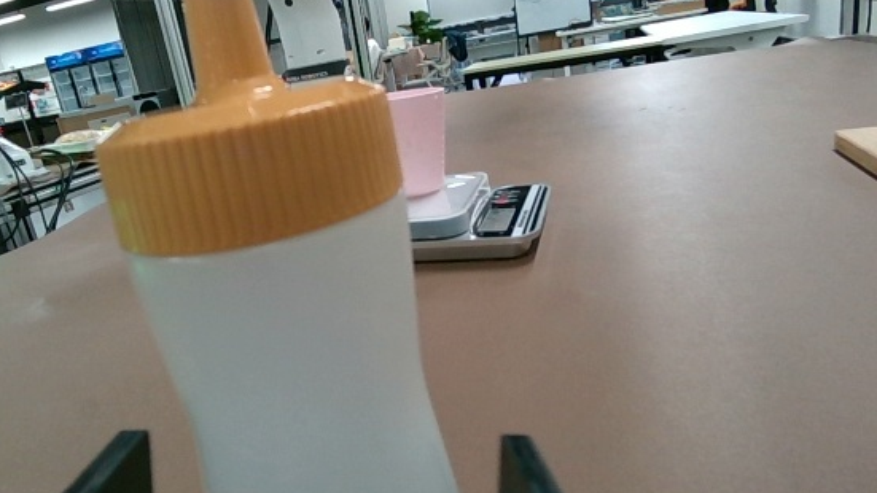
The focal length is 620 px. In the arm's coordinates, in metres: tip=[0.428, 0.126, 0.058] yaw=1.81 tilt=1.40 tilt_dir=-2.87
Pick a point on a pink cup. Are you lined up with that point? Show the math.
Pink cup: at (417, 140)
Spot straight below the gripper: below the image
Error right in the image ≈ 0.055 m
Error up in the image ≈ 0.352 m
Image right, in the arm's axes = (cos(yaw), sin(yaw)) = (cos(1.81), sin(1.81)) = (-0.237, 0.972)
Image up, in the arm's axes = (-sin(yaw), cos(yaw)) = (-0.972, -0.237)
Move = error right × image right + error up × image up = 0.055 × (-0.237, 0.972) + 0.352 × (-0.972, -0.237) = (-0.355, -0.030) m
Target = tip + move = (0.428, 0.126) + (-0.355, -0.030) = (0.073, 0.096) m
Distance to move = √((-0.355)² + (-0.030)²) = 0.356 m
Lined up (within 0.02 m)? 0.356 ≥ 0.02, so no
